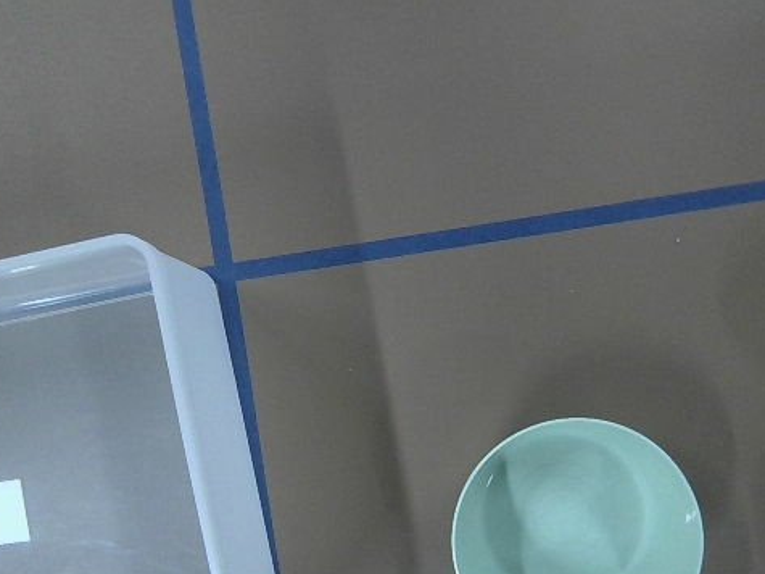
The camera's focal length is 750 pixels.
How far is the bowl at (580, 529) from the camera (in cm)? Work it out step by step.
Actual size ≈ 12.3 cm
Edges: (451, 541), (702, 541)
Size in pixels = 702 - 451 = 251 px
Distance = focal length × actual size / size in pixels = 750 × 12.3 / 251 = 36.8 cm
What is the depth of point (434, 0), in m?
0.393
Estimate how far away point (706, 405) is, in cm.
40.0
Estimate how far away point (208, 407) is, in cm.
33.9
